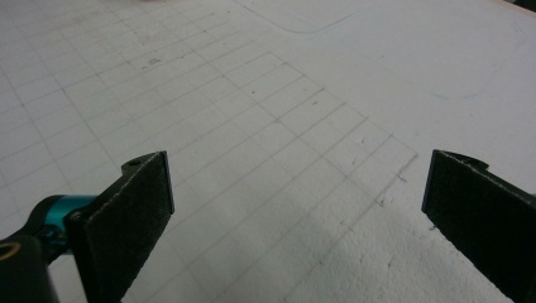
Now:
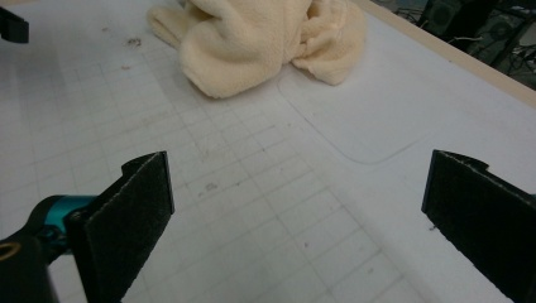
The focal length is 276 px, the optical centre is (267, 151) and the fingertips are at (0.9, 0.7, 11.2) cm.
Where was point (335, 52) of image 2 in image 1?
out of view
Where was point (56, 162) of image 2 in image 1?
out of view
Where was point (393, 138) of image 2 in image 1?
[329, 14]
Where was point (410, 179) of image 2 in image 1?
[347, 41]
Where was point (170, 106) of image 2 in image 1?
[102, 6]
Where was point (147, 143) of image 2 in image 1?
[81, 35]
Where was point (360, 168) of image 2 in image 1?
[300, 36]
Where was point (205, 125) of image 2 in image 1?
[142, 18]
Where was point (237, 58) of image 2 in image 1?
out of view
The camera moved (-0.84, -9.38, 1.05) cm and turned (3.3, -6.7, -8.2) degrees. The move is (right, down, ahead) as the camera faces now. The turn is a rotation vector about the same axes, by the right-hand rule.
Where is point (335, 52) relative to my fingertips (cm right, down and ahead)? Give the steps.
Same point in image 1: out of view, so can't triangulate
Depth ≈ 30.9 cm
Right of the camera = (x − centre x) × depth ÷ focal length = (335 − 267) × 30.9 ÷ 276 = 7.6 cm
Down from the camera = (y − centre y) × depth ÷ focal length = (52 − 151) × 30.9 ÷ 276 = -11.1 cm
Offset = (right, down, depth) − fingertips = (7.6, -11.1, 30.9) − (0.9, 0.7, 11.2) = (6.7, -11.8, 19.7) cm
Between the fingers? no
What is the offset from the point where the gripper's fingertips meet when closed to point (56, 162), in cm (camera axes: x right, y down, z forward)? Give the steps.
Same point in image 1: out of view, so can't triangulate
Depth ≈ 21.9 cm
Right of the camera ≈ -17.0 cm
Down from the camera ≈ 0.9 cm
Offset = (right, down, depth) − fingertips = (-17.0, 0.9, 21.9) − (0.9, 0.7, 11.2) = (-17.9, 0.2, 10.7) cm
Between the fingers? no
